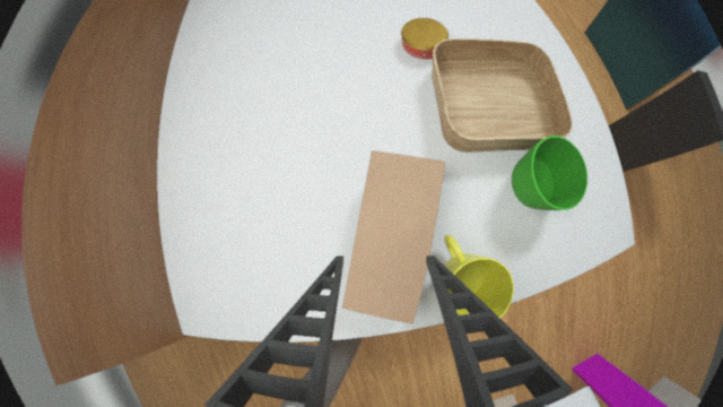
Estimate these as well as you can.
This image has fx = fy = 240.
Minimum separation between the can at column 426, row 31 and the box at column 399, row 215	0.204 metres
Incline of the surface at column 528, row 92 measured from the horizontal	0°
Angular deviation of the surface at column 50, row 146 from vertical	0°
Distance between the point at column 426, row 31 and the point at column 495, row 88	0.153 metres
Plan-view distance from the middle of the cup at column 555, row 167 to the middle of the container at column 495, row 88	0.145 metres
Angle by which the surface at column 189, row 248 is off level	0°
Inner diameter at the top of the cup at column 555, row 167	0.092 metres
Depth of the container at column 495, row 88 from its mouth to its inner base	0.057 metres
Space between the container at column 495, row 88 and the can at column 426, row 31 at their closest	0.008 metres
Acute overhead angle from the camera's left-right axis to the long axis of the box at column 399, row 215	79°
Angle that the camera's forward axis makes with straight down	12°
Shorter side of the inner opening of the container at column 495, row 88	0.169 metres
